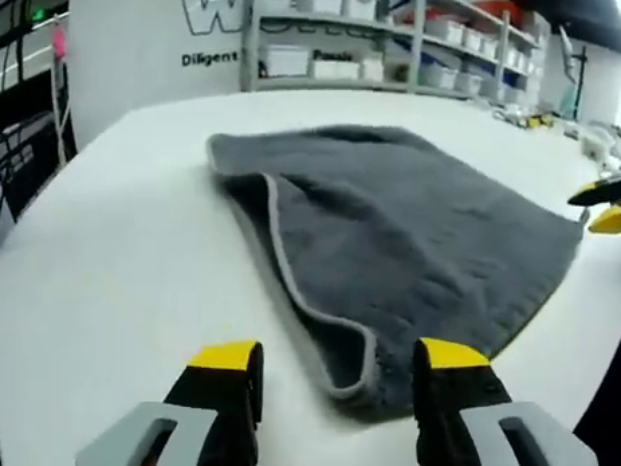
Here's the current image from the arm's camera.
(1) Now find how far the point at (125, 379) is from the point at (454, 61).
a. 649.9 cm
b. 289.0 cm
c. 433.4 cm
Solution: c. 433.4 cm
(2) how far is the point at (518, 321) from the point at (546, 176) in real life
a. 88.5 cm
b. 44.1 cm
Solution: b. 44.1 cm
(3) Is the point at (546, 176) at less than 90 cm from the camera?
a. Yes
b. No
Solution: a. Yes
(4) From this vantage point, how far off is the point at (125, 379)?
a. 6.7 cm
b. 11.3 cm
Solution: b. 11.3 cm
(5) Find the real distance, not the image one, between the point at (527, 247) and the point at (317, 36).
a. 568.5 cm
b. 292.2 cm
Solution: b. 292.2 cm
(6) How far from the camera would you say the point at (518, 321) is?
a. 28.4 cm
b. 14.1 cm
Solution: b. 14.1 cm
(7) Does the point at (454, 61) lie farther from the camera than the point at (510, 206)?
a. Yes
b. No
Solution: a. Yes
